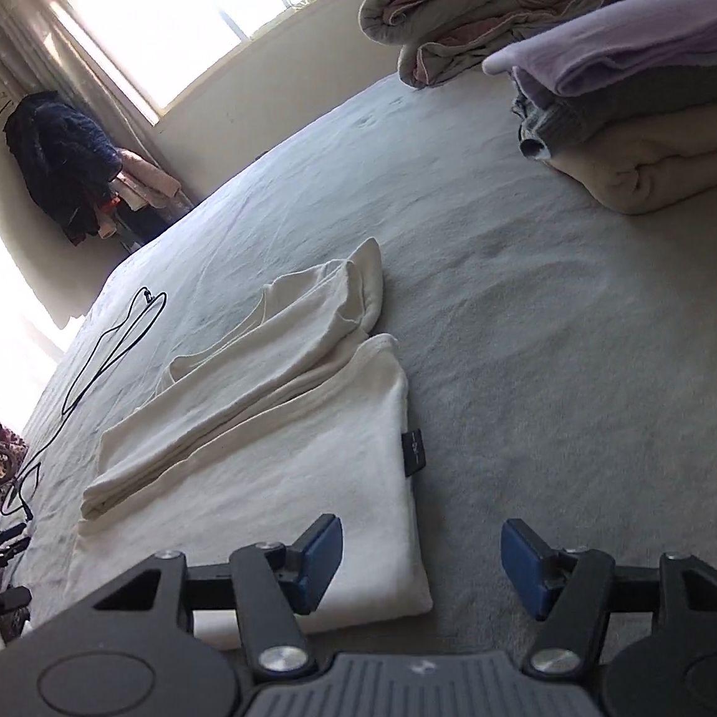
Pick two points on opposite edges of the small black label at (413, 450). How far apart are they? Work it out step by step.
Physical span: about 1.9 cm
Edge pixels: (412, 430), (415, 473)
Span in pixels = sqrt((415 - 412)^2 + (473 - 430)^2) = 43 px
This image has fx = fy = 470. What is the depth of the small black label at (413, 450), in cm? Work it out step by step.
Depth = focal length * physical span / span in pixels = 470 * 1.9 / 43 = 20.8 cm
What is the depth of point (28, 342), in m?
1.60
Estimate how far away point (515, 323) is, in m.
0.23
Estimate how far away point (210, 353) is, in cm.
42.1
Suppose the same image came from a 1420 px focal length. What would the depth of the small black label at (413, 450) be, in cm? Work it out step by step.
Depth = focal length * physical span / span in pixels = 1420 * 1.9 / 43 = 62.7 cm
